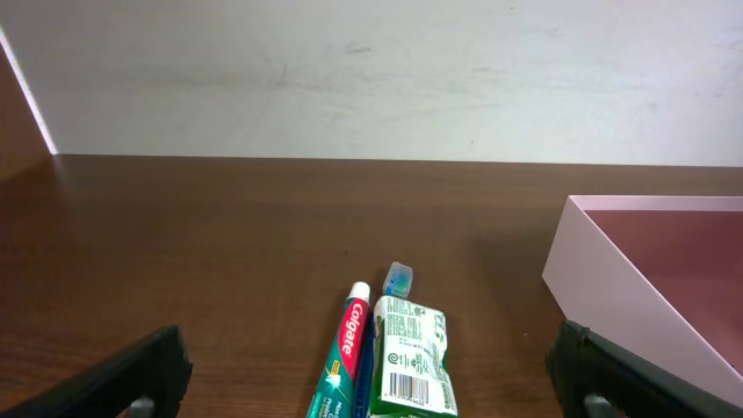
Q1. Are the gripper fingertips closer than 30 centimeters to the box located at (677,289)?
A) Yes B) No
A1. B)

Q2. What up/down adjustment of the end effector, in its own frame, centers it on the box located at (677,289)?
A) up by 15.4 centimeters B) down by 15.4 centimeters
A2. B)

